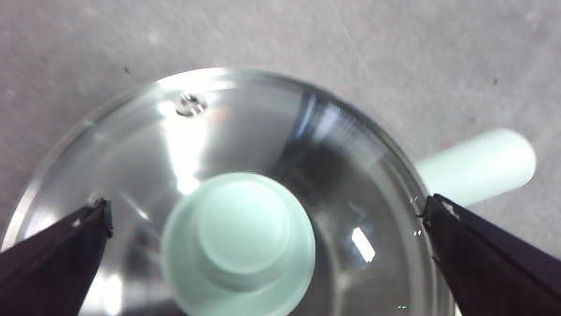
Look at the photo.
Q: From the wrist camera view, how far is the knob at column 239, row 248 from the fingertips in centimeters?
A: 1.4 cm.
